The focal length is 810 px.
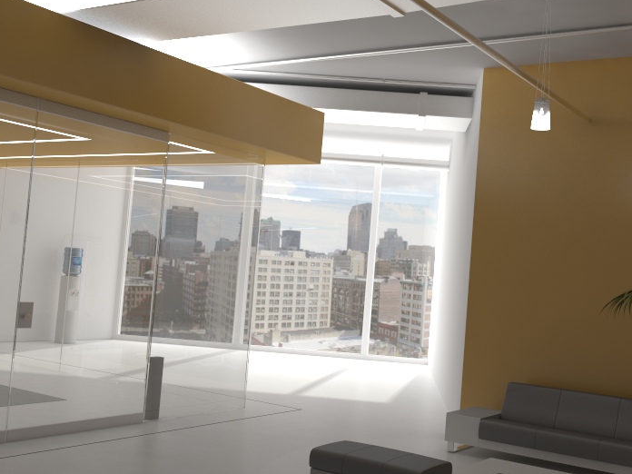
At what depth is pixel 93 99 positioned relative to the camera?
25.5ft

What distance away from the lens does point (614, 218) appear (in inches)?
346

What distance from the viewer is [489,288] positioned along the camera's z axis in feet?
31.4

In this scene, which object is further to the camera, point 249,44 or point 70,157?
point 249,44

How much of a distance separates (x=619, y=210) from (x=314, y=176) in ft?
32.9

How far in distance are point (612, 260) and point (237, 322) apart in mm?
4643

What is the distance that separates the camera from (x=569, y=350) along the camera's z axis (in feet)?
29.4

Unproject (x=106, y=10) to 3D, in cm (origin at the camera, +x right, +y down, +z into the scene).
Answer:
(-190, -206, 742)

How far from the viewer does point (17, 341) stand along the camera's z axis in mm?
7810

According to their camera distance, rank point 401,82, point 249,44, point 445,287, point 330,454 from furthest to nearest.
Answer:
point 445,287
point 401,82
point 249,44
point 330,454

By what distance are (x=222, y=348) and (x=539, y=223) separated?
164 inches

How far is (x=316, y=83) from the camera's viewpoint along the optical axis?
37.6 ft

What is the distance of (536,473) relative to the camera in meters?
7.24

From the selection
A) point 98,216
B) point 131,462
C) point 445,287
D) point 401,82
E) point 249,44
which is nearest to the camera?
point 131,462

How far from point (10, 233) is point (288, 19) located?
328 centimetres

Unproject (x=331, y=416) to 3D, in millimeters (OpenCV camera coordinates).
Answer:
(207, 2304, 10354)

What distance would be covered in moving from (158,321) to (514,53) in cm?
509

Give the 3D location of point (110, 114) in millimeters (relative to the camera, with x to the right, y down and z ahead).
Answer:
(-2130, -1268, 8473)

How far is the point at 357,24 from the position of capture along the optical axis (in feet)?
28.3

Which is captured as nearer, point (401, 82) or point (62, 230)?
point (62, 230)

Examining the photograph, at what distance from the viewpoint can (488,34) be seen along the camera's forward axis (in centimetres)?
852

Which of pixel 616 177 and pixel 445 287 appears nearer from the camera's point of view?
pixel 616 177

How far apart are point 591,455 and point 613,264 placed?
2.20m
